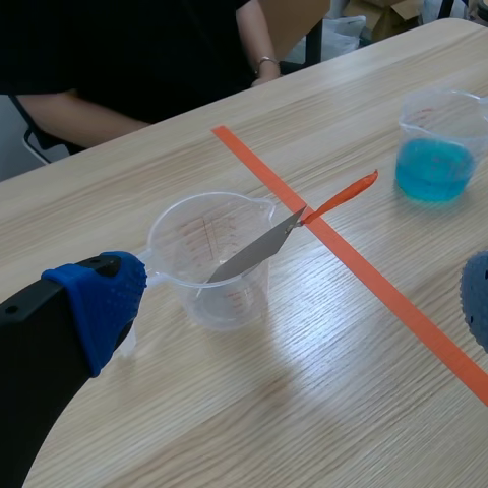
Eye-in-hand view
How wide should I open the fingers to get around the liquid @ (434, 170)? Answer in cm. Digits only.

7.4

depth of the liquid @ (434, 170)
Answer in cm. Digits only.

39.2

